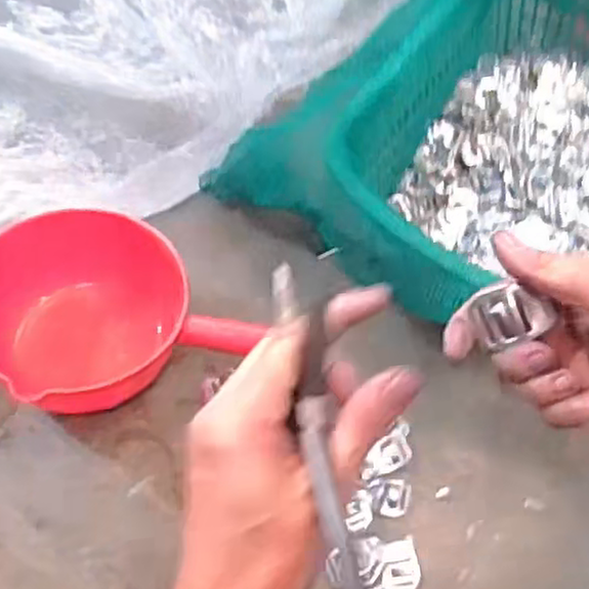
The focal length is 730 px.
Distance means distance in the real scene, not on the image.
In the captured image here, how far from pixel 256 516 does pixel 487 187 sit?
21.63 inches

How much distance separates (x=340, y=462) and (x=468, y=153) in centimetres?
55.6

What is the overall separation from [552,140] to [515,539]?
0.420 meters

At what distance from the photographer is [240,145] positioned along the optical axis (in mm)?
756

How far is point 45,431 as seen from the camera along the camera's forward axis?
696 mm

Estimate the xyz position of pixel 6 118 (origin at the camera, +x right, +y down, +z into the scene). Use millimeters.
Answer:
(-323, -203, 862)

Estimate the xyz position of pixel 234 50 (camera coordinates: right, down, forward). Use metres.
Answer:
(-0.074, -0.310, 0.922)

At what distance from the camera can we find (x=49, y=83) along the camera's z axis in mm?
829

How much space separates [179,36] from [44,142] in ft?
0.744

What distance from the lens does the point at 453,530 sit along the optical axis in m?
0.665

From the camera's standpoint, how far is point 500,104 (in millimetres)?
804

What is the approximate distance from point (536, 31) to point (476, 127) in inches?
7.50

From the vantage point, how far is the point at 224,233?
0.797m

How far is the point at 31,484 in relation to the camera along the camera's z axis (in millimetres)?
674

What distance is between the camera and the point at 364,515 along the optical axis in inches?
25.58

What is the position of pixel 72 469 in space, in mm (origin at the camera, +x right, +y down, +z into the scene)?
(-190, 151, 680)

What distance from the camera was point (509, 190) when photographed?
2.407 feet

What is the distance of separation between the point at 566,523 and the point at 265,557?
0.492 metres
